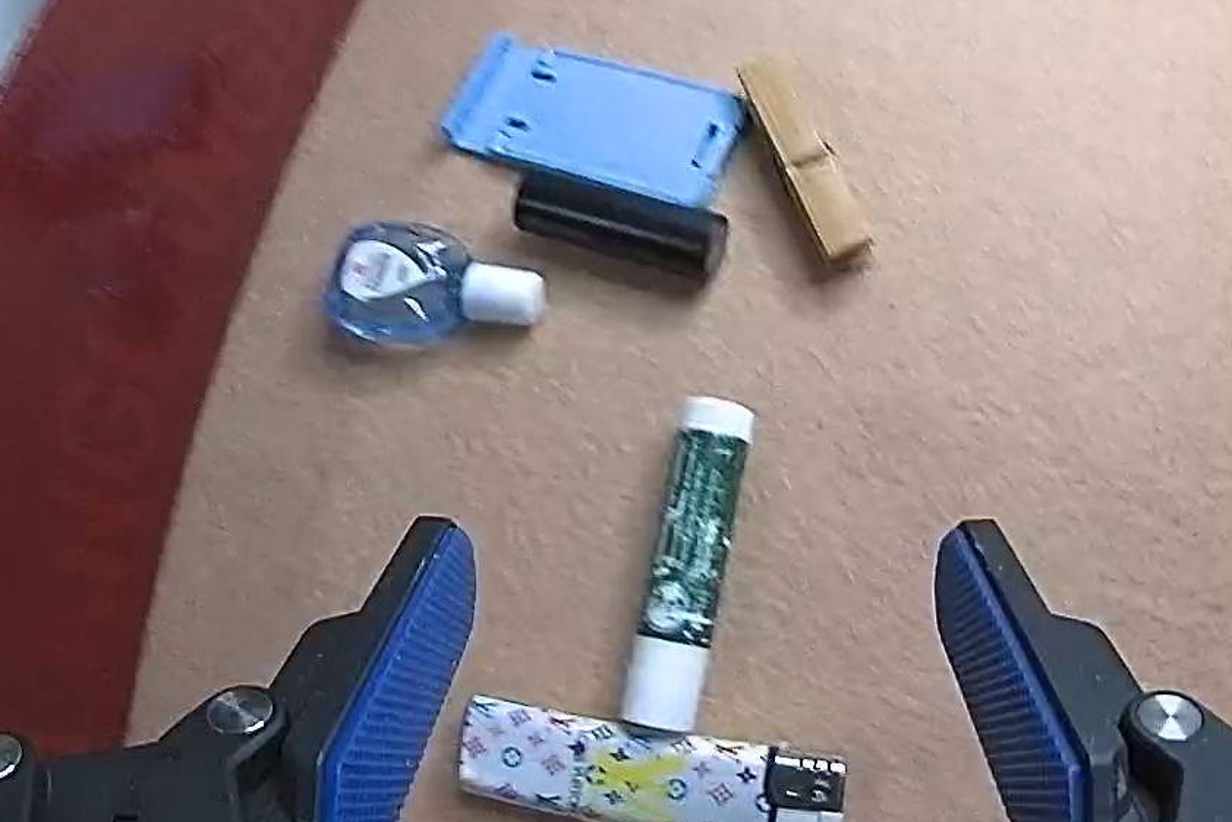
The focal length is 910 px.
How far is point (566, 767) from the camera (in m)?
0.168
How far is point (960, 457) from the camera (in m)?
0.192
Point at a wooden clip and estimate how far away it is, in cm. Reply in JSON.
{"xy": [815, 178], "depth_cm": 21.2}
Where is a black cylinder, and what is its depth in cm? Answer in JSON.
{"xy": [620, 224], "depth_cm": 21.3}
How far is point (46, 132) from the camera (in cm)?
15.9
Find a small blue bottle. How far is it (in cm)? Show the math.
Position in the image: (407, 283)
Edges: (435, 229), (435, 343)
Size in pixels = 343 - 229 = 114 px
Real size ≈ 2.8 cm
Distance from the camera = focal length * real size / size in pixels = 910 * 2.8 / 114 = 22.4 cm
